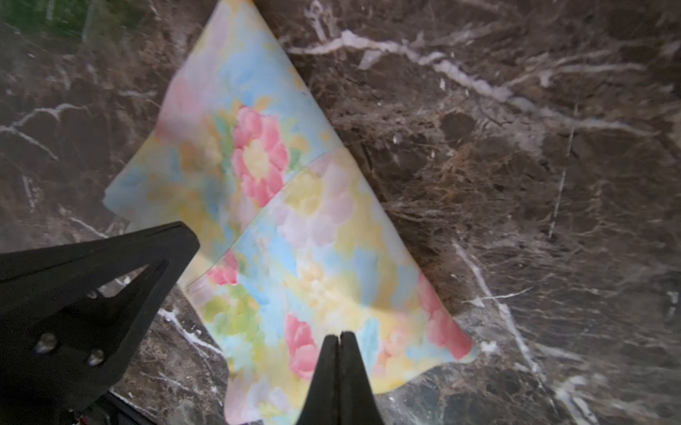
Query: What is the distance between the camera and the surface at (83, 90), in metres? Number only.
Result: 0.223
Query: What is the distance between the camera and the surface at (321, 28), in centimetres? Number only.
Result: 13.7
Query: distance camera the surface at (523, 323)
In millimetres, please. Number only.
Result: 129
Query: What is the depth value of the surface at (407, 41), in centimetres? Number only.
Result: 12.4
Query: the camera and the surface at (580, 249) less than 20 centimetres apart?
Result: yes
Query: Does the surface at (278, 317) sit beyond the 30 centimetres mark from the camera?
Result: no
